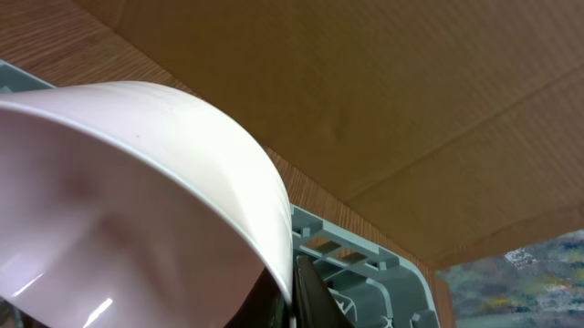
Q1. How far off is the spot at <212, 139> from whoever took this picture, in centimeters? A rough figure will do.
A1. Roughly 9 cm.

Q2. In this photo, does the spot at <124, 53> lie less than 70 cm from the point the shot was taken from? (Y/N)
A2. Y.

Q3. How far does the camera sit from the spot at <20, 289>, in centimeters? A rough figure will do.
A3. Roughly 11 cm.

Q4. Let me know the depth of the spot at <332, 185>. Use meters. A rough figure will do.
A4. Roughly 0.41 m.

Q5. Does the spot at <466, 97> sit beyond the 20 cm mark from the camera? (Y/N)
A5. Y.

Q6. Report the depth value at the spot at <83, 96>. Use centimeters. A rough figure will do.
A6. Roughly 8 cm.

